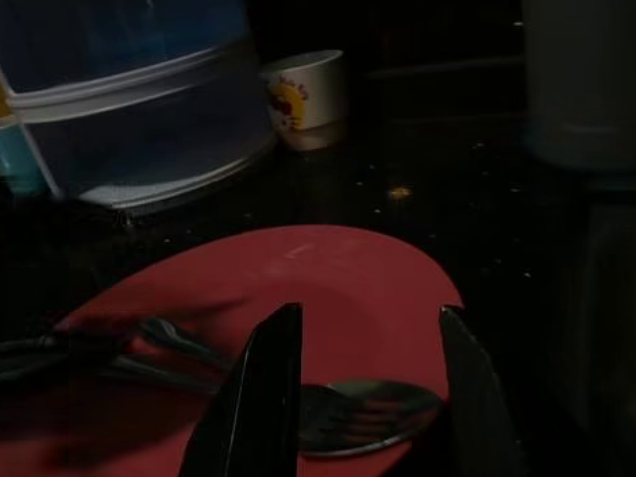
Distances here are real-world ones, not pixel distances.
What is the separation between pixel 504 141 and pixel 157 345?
13.33 inches

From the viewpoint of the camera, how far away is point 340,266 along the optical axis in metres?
0.313

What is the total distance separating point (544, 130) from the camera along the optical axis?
0.399 m

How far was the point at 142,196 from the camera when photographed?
19.35 inches

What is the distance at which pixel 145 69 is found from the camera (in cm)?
44.7

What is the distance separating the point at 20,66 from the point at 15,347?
0.364 metres

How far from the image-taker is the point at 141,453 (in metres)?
0.229

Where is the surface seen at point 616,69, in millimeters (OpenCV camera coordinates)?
(193, -109, 344)

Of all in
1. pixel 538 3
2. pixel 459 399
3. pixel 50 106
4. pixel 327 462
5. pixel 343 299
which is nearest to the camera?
pixel 459 399

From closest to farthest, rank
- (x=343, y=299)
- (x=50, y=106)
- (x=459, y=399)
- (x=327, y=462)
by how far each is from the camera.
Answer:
(x=459, y=399) → (x=327, y=462) → (x=343, y=299) → (x=50, y=106)

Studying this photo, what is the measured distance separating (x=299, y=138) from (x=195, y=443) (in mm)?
492

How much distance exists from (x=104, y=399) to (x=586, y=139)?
13.57 inches

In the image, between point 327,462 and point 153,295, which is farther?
point 153,295

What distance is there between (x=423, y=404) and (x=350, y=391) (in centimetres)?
3.2

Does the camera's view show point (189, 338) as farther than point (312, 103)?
No

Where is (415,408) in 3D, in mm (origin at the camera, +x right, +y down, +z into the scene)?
(36, 62, 197)

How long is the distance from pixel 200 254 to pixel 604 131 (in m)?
0.286

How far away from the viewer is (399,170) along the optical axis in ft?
1.514

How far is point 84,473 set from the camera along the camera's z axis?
8.68 inches

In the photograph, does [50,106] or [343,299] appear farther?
[50,106]

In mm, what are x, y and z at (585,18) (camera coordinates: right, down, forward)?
(169, -139, 338)

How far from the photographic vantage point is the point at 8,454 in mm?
228

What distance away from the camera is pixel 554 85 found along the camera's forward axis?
37.6cm
